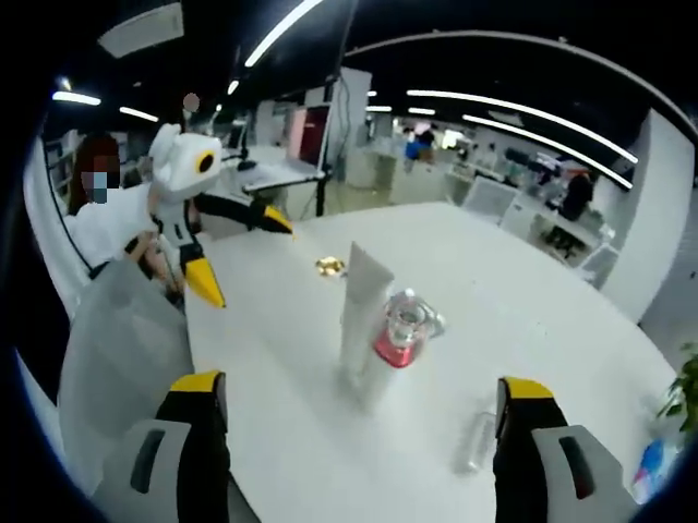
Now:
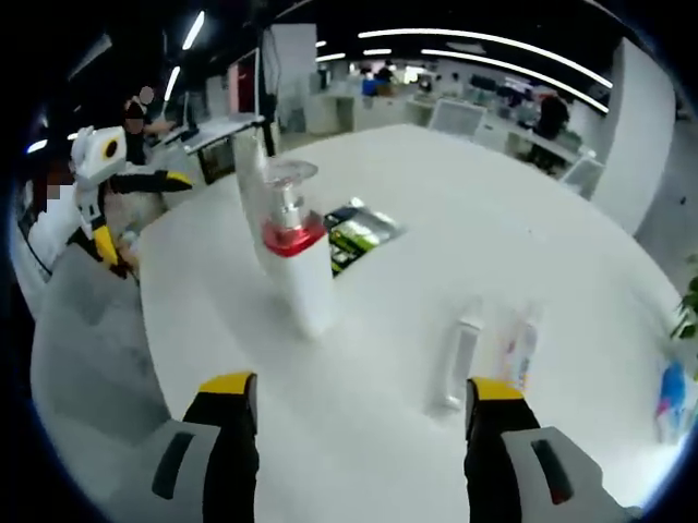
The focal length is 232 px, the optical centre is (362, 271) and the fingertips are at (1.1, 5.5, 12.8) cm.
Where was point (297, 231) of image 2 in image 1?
[405, 350]
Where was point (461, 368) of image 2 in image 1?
[483, 448]
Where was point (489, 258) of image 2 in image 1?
[510, 358]
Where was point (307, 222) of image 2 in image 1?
[413, 345]
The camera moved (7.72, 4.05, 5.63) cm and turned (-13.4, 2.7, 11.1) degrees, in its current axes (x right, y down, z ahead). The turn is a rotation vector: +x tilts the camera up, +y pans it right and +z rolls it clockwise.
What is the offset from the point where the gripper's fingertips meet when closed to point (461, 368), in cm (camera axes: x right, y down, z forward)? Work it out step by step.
In image 1: (483, 448)
Lens distortion: too large to triangulate
Estimated depth ≈ 20.1 cm
Right of the camera ≈ 9.8 cm
Down from the camera ≈ 9.7 cm
From the fingertips = (right, down, depth) − fingertips = (9.8, 9.7, 20.1) − (1.1, 5.5, 12.8) = (8.7, 4.2, 7.3) cm
If I closed now, would that point be between the fingertips? no
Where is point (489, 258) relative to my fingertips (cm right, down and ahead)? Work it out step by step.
In image 1: (510, 358)
Lens distortion: too large to triangulate
Estimated depth ≈ 31.1 cm
Right of the camera ≈ 19.0 cm
Down from the camera ≈ -2.0 cm
From the fingertips = (right, down, depth) − fingertips = (19.0, -2.0, 31.1) − (1.1, 5.5, 12.8) = (17.9, -7.5, 18.3) cm
If I closed now, would that point be between the fingertips? no
